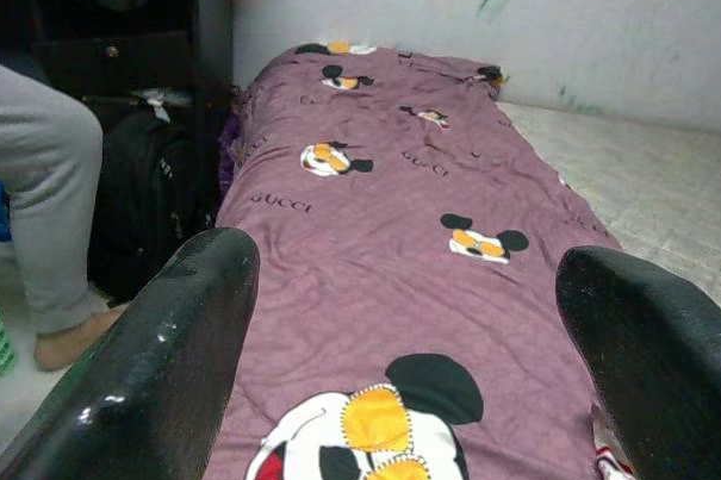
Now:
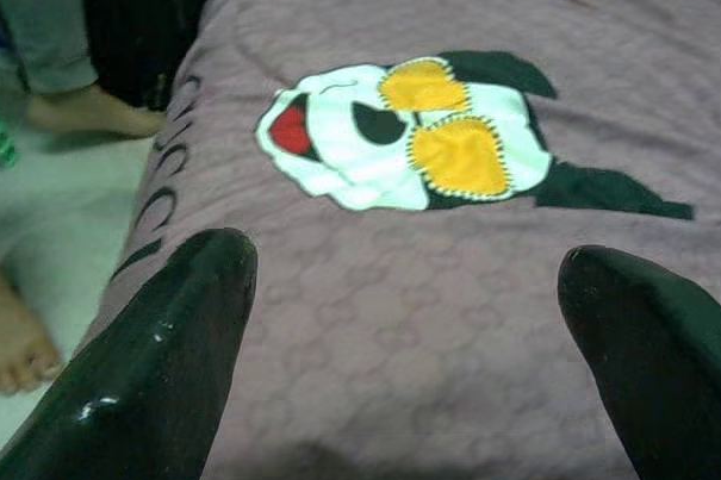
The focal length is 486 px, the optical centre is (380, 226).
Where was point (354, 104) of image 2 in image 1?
[321, 447]
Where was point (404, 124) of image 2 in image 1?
[359, 470]
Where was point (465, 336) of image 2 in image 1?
out of view
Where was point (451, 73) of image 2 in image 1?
[398, 396]
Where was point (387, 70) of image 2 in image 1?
[349, 397]
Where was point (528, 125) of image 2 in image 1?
[455, 458]
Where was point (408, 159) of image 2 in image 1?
out of view
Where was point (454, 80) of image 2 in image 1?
[401, 404]
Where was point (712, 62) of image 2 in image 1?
hidden
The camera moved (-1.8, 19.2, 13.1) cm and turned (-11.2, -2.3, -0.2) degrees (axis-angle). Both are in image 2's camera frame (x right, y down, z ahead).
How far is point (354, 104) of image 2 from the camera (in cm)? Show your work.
Same point in image 1: (321, 447)
Lens distortion: small
Without the rotation = (321, 447) rotated by (11.2, 2.3, 0.2) degrees = (343, 340)
Shift in y = 340 - 104 = 236 px
Pixels from centre = 340 - 226 = 114 px
Depth = (focal length × move down - pixels from centre × move ahead) / shift = (486 × 19.2 - 114 × 13.1) / 236 = (9331.2 - 1493.4) / 236 = 7837.8 / 236 = 33.2 cm
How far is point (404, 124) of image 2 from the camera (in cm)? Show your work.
Same point in image 1: (359, 470)
Lens distortion: small
Without the rotation = (359, 470) rotated by (11.2, 2.3, 0.2) degrees = (379, 360)
Shift in y = 360 - 124 = 236 px
Pixels from centre = 360 - 226 = 134 px
Depth = (focal length × move down - pixels from centre × move ahead) / shift = (486 × 19.2 - 134 × 13.1) / 236 = (9331.2 - 1755.4) / 236 = 7575.8 / 236 = 32.1 cm
